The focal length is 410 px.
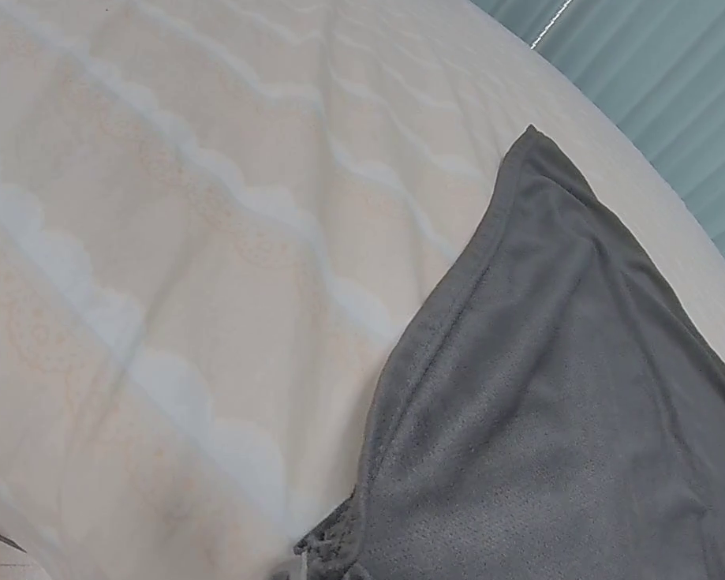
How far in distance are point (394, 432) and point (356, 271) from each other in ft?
0.22

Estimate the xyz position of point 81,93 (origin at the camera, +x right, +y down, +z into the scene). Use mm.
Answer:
(-120, -93, 150)

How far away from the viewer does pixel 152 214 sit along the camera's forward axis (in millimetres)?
133

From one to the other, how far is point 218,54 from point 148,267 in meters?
0.16

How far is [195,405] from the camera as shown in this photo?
0.10 meters

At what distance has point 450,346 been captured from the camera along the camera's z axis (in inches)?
6.15

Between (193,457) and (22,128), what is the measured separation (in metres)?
0.15

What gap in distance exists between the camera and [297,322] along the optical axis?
0.14 metres

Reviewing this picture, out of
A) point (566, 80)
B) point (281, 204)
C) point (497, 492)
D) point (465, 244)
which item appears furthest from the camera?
point (566, 80)

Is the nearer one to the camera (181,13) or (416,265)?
(416,265)

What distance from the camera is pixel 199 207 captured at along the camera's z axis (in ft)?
0.47

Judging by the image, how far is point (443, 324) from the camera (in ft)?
0.53

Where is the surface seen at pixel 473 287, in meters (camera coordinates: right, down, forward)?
(0.051, -0.002, 0.185)

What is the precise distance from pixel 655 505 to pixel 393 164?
0.778ft

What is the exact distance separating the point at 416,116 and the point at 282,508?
0.886 ft

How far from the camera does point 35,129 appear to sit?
0.13 m

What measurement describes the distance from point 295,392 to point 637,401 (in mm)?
212

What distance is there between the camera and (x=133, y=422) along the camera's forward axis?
9.5 centimetres

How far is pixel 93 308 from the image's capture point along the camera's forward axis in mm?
106

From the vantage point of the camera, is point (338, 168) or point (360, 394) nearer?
point (360, 394)

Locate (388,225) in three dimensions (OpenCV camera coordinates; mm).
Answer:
(12, -30, 192)

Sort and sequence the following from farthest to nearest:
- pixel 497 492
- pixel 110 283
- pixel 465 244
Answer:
1. pixel 465 244
2. pixel 497 492
3. pixel 110 283

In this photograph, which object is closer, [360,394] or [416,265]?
[360,394]
